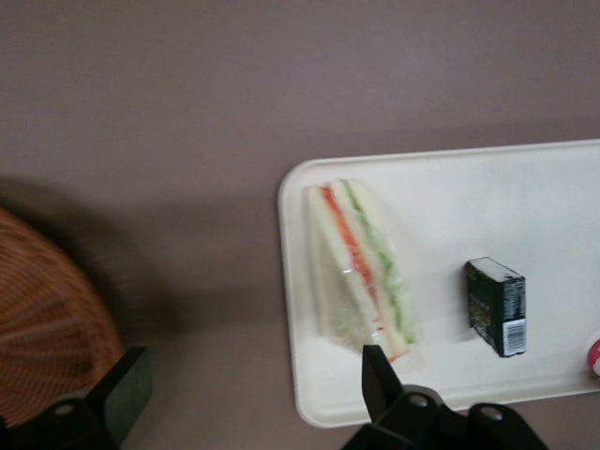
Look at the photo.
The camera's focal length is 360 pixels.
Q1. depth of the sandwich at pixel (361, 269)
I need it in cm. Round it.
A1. 34cm

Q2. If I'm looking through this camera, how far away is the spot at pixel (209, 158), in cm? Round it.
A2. 30cm

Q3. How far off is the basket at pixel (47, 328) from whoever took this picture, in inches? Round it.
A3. 12in

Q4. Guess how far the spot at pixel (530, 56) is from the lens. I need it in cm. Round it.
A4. 31cm

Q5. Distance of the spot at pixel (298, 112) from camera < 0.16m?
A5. No

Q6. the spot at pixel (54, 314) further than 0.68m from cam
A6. No

